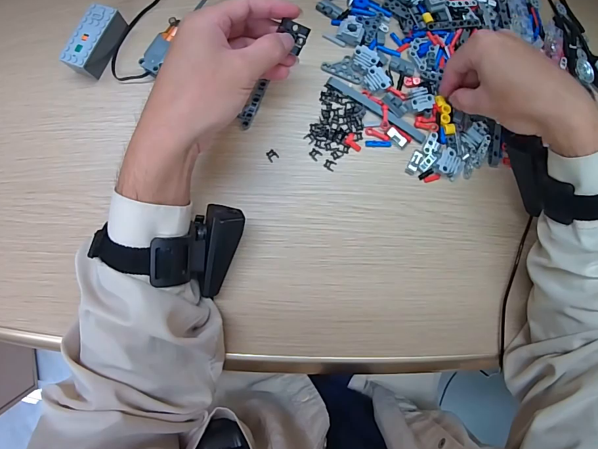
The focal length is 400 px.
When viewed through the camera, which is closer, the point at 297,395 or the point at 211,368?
the point at 211,368

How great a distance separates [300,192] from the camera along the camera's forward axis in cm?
35.1

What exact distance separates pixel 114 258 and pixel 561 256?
0.328 meters

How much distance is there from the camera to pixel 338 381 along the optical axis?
1.626 ft

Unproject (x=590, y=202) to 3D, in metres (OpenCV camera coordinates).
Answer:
(0.208, -0.019, 0.232)

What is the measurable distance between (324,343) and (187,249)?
0.517 ft

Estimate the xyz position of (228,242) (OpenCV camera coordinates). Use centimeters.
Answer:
(-5.4, 1.3, 30.5)

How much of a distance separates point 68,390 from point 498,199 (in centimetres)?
42.8

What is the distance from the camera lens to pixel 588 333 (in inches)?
10.38

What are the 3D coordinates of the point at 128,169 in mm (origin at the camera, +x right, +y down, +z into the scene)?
(-106, -35, 234)

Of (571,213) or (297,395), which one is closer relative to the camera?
(571,213)

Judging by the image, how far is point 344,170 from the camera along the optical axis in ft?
1.151

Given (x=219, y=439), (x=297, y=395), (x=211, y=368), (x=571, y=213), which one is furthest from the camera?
(x=297, y=395)

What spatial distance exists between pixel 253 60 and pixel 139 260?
0.491ft

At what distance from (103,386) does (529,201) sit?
1.221ft

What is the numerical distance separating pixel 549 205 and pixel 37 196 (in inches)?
17.96

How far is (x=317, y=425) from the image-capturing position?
0.321m

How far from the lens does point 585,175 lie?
224mm

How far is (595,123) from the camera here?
211mm

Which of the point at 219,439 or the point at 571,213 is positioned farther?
the point at 219,439

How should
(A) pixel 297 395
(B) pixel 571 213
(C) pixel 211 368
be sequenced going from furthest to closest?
(A) pixel 297 395, (C) pixel 211 368, (B) pixel 571 213

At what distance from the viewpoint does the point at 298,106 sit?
0.350 metres

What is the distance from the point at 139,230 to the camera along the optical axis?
24.6 cm
